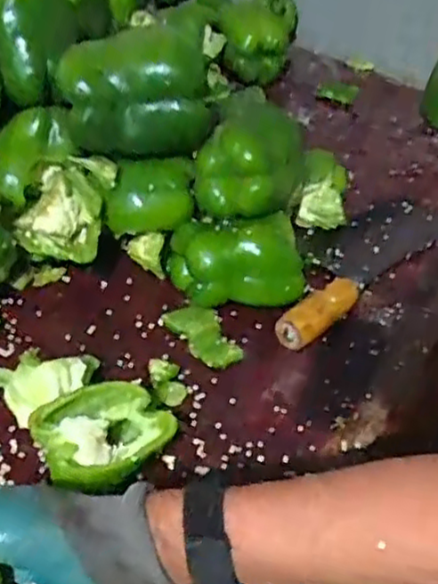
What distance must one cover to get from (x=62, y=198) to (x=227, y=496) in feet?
1.013

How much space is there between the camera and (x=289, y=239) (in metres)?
0.585

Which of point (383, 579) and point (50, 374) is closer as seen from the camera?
point (383, 579)

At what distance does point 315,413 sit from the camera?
0.525 m

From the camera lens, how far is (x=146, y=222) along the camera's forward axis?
0.603 m

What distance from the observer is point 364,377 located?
557mm

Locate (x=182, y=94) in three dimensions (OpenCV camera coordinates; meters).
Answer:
(-0.027, -0.146, 0.543)

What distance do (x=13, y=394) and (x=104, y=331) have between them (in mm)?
113

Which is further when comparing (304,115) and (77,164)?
(304,115)

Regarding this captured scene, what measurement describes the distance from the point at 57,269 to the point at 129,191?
0.092 m

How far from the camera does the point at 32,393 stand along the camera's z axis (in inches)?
18.82

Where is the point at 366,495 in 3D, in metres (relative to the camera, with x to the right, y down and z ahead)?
(0.069, 0.095, 0.324)

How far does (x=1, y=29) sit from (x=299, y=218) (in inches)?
11.75

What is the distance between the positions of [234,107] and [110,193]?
17.5 cm

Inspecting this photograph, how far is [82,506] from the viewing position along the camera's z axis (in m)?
0.358

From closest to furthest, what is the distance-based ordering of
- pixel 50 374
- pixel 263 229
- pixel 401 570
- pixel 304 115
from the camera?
pixel 401 570 → pixel 50 374 → pixel 263 229 → pixel 304 115

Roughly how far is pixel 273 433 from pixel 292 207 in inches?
9.34

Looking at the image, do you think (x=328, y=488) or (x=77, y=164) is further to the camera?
(x=77, y=164)

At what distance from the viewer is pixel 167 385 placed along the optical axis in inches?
21.10

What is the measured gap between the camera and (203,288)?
575 mm

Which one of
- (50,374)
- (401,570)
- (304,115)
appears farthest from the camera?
(304,115)

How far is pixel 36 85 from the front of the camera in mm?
586

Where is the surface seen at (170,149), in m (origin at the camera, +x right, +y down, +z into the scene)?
(-0.038, -0.111, 0.568)
